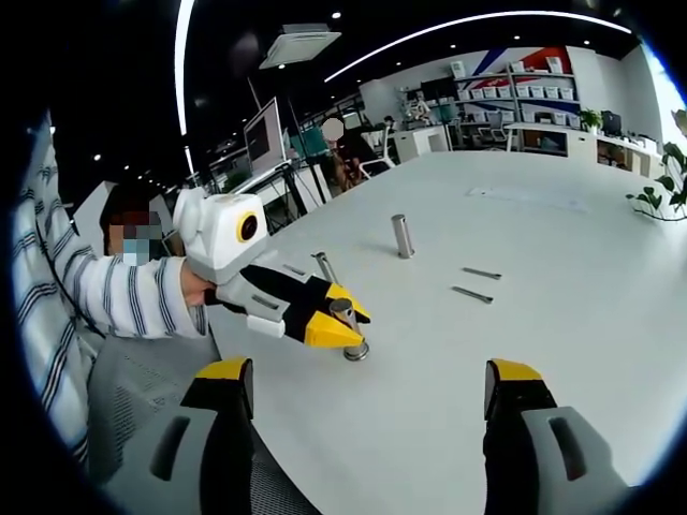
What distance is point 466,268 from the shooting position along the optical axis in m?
0.27

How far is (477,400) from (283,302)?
0.18 meters

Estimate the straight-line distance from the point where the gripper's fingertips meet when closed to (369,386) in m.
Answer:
0.08

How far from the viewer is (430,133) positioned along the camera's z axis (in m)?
3.14

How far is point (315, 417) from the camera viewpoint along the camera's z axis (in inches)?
6.70

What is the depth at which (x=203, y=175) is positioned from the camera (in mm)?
3834

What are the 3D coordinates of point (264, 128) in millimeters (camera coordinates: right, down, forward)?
(-350, -506, 692)

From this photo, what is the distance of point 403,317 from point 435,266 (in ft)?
0.32

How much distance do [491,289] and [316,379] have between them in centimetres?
21.8

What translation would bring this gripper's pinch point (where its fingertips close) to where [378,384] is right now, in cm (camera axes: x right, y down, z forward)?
(1.5, 4.9, 6.0)

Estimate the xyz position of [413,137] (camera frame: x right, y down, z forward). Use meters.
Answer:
(0.830, -1.864, 2.952)

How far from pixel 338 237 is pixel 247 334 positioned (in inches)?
10.55

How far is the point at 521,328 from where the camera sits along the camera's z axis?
17.5 centimetres

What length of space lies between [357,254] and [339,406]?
0.847 ft

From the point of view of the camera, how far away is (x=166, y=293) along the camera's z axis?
0.566ft

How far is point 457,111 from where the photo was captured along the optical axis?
4012mm

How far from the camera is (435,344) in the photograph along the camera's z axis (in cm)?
20.1

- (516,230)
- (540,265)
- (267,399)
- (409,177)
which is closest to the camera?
(267,399)

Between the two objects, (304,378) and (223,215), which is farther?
(304,378)

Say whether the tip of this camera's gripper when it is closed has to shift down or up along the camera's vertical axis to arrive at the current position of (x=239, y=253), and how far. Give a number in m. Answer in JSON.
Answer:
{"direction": "up", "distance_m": 0.070}

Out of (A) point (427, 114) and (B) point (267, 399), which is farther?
(A) point (427, 114)

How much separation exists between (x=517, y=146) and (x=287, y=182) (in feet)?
16.01

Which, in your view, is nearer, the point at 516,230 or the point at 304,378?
the point at 304,378

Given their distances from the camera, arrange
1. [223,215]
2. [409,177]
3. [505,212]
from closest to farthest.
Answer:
[223,215] < [505,212] < [409,177]

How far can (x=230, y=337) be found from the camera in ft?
0.99

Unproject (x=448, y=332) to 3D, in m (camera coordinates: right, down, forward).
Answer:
(0.090, 0.069, 0.209)

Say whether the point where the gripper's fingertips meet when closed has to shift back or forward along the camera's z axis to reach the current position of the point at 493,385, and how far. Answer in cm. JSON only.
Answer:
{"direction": "back", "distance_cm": 4.8}
